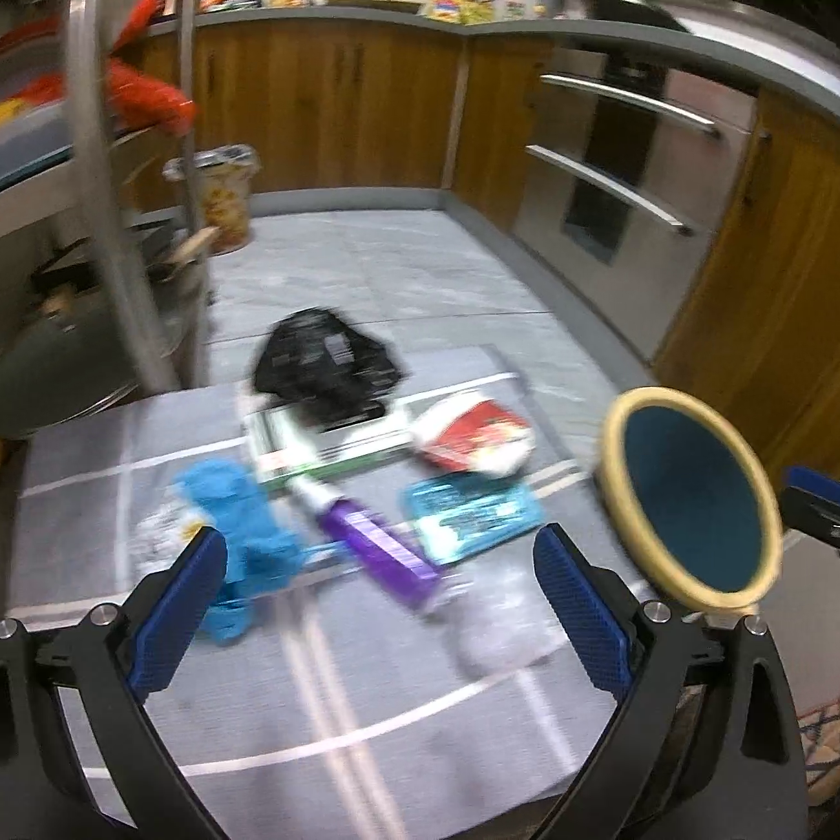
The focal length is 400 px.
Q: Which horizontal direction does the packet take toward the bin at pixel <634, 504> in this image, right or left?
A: right
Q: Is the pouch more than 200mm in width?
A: No.
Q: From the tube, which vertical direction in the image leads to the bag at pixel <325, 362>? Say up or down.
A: up
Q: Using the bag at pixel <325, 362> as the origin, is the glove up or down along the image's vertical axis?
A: down
